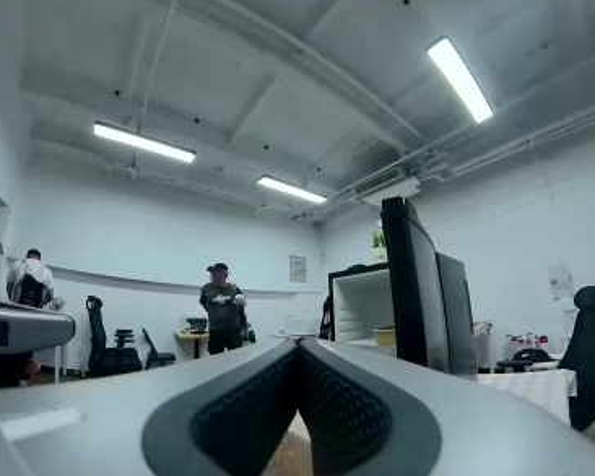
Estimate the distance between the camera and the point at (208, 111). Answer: approx. 2.86 m
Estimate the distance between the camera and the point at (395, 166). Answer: approx. 3.38 m
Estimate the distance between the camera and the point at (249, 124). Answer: approx. 3.16 m
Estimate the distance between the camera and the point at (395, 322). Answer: approx. 0.29 m
